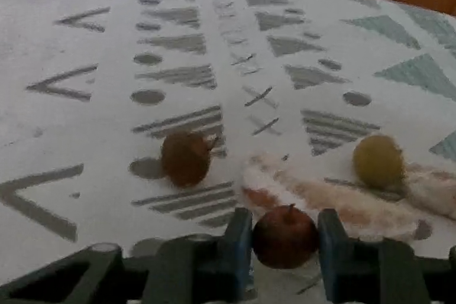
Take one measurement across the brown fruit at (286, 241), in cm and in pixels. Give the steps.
Real size ≈ 2.0 cm
Edge pixels: (268, 211), (300, 265)
Size in the image = sqrt((300 - 268)^2 + (265 - 211)^2) = 63 px
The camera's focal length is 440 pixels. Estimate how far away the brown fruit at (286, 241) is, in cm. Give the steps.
Distance from the camera = focal length * real size / size in the image = 440 * 2.0 / 63 = 14.0 cm
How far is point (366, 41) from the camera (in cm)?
36.0
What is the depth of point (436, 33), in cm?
42.5
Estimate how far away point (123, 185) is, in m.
0.18
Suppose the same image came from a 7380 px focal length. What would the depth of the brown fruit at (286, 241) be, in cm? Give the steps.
Distance from the camera = focal length * real size / size in the image = 7380 * 2.0 / 63 = 234.3 cm
